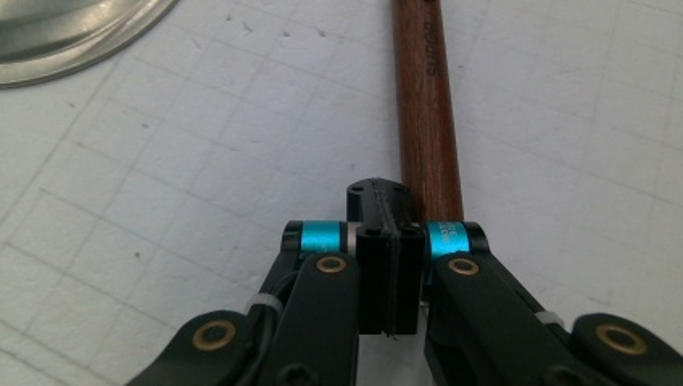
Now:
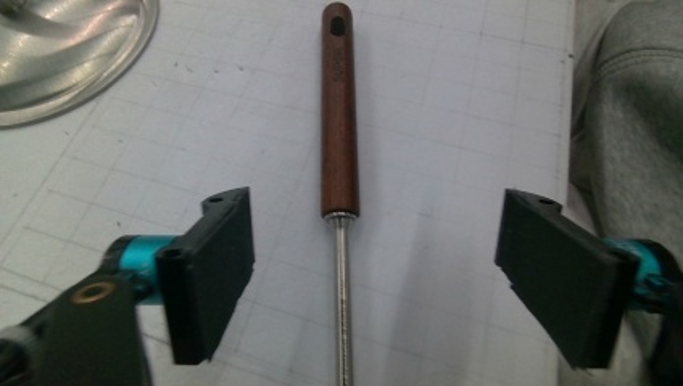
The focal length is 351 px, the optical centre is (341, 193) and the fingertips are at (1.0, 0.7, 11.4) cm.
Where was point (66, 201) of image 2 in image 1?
[65, 210]
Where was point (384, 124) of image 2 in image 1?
[533, 147]
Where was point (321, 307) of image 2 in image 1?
out of view
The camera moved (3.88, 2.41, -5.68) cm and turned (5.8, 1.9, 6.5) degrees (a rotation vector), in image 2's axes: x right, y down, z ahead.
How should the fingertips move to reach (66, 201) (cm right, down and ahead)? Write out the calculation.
In image 1: (65, 210)
Lens distortion: small
Corrected for the turn = (65, 210) rotated by (-5.8, -1.9, -6.5) degrees = (47, 280)
Disparity in y = 280 - 201 = 79 px
Pixels from centre = 280 - 193 = 87 px
Depth = (focal length · move down - pixels from centre · move ahead) / disparity = (351 · 2.41 - 87 · (-5.68)) / 79 = (845.91 - (-494.16)) / 79 = 1340.07 / 79 = 17.0 cm
Right of the camera ≈ -13.5 cm
Down from the camera ≈ 0.4 cm
Offset = (right, down, depth) - fingertips = (-13.5, 0.4, 17.0) - (1.0, 0.7, 11.4) = (-14.5, -0.3, 5.6) cm
Between the fingers? no
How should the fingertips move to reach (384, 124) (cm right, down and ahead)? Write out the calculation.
In image 1: (533, 147)
Lens distortion: small
Corrected for the turn = (533, 147) rotated by (-5.8, -1.9, -6.5) degrees = (512, 163)
Disparity in x = 512 - 384 = 128 px
Pixels from centre = 512 - 341 = 171 px
Depth = (focal length · move right - pixels from centre · move ahead) / disparity = (351 · 3.88 - 171 · (-5.68)) / 128 = (1361.88 - (-971.28)) / 128 = 2333.16 / 128 = 18.2 cm
Right of the camera = (x - centre x) · depth / focal length = (384 - 341) · 18.2 / 351 = 2.2 cm
Down from the camera = (y - centre y) · depth / focal length = (124 - 193) · 18.2 / 351 = -3.6 cm
Offset = (right, down, depth) - fingertips = (2.2, -3.6, 18.2) - (1.0, 0.7, 11.4) = (1.2, -4.3, 6.8) cm
Between the fingers? no
